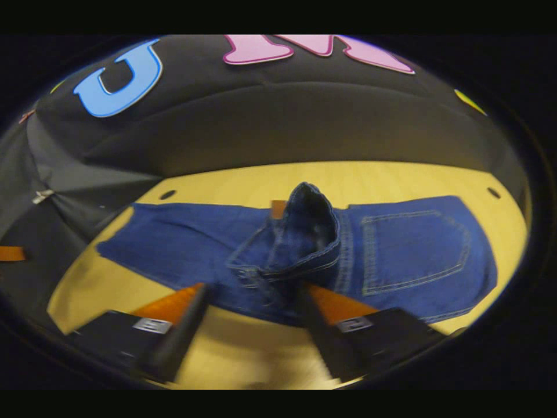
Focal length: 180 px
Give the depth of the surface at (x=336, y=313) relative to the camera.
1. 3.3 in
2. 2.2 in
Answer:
1
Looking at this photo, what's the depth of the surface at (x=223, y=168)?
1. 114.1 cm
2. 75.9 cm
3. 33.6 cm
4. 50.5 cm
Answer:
4
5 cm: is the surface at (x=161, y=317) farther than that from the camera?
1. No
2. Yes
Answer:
2
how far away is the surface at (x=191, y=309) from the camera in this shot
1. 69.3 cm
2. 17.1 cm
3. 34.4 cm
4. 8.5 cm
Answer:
4
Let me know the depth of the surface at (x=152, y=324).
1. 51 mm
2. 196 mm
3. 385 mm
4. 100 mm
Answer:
1
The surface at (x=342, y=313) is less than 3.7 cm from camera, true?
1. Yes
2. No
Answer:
2
